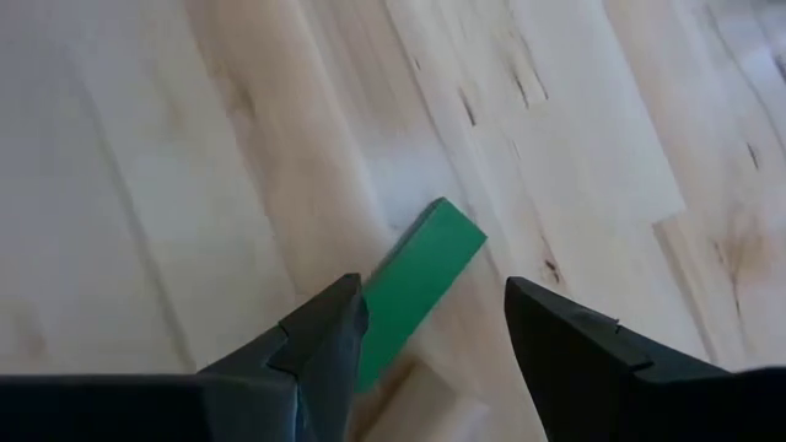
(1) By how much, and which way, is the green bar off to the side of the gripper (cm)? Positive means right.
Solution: -0.6
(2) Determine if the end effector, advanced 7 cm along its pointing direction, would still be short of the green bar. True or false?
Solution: false
